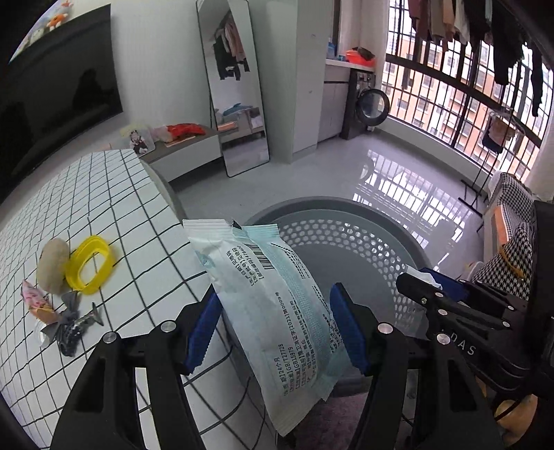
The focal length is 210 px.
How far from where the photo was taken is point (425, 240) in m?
1.194

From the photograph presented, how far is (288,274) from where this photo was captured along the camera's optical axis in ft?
0.357

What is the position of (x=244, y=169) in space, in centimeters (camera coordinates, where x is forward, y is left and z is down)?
(163.1, 25.9, -49.7)

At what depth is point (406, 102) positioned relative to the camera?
2.022 metres

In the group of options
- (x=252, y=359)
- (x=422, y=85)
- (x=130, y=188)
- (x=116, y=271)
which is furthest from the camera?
(x=422, y=85)

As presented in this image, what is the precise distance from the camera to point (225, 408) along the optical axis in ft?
0.363

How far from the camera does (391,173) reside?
1737 millimetres

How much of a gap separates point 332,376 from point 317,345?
0.034 meters

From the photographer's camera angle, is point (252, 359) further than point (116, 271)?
No

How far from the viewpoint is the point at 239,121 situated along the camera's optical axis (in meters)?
1.409

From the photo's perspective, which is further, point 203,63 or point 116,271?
point 203,63

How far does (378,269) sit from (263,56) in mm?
1648

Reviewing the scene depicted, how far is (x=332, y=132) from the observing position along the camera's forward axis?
201.1 cm

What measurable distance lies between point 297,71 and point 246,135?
0.628m

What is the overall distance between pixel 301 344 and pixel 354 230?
0.262 meters

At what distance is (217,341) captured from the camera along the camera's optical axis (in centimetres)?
15.1

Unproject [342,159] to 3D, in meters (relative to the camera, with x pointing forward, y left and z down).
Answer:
(1.831, -0.601, -0.673)

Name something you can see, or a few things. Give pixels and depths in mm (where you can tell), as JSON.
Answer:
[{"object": "grey perforated basket", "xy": [349, 239], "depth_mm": 339}, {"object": "yellow ring", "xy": [90, 265]}, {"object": "pink wrapper", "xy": [34, 303]}, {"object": "checked bed", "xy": [114, 194], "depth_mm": 276}]
